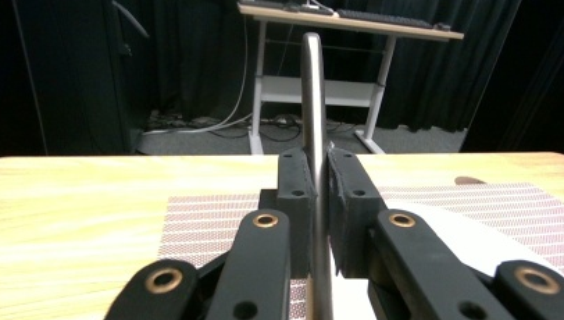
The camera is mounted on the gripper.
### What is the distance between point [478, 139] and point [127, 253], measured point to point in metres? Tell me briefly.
Straight-line distance, point [478, 139] to point [127, 253]: 1.44 m.

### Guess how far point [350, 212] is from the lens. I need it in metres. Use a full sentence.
Seen from the camera, point [350, 212] lies at a depth of 0.08 m.

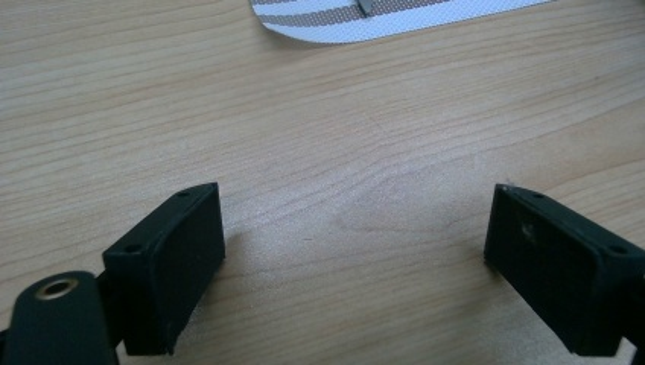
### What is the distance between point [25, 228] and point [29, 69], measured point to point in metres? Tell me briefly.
Straight-line distance, point [25, 228] to point [29, 69]: 0.08 m.

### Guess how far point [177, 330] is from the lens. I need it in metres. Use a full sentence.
Seen from the camera, point [177, 330] lies at a depth of 0.07 m.

